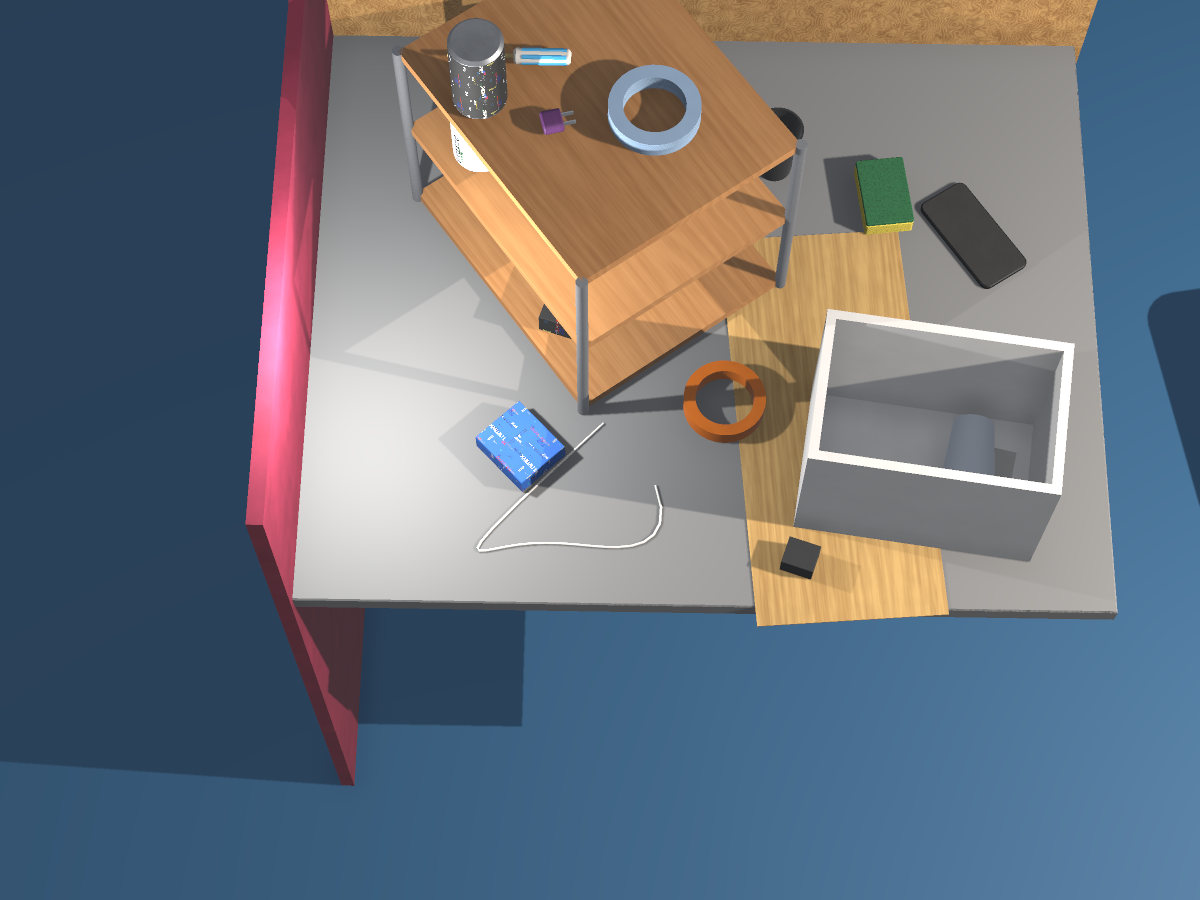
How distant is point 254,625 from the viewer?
3803 millimetres

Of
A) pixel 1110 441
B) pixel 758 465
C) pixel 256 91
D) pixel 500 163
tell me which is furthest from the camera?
pixel 256 91

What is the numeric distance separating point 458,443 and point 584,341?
274 millimetres

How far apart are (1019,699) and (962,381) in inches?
37.91

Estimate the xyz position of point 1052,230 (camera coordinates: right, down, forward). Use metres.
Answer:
(0.607, -0.294, 3.153)

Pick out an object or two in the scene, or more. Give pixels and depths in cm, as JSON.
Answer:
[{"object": "block", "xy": [800, 557], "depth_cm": 293.2}]

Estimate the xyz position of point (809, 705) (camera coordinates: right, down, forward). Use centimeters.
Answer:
(33.4, 40.8, 375.1)

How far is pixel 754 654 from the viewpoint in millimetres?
3785

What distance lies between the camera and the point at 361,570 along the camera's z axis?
9.700 ft

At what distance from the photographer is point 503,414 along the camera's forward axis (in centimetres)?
301.1

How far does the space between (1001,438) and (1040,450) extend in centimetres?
11.0

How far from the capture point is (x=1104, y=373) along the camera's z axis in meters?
3.986

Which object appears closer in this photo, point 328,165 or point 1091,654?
point 328,165

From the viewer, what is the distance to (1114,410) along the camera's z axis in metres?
3.958

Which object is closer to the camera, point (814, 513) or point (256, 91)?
point (814, 513)

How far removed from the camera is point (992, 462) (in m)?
2.952

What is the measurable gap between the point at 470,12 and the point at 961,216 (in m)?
0.737

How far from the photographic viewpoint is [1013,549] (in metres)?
2.932
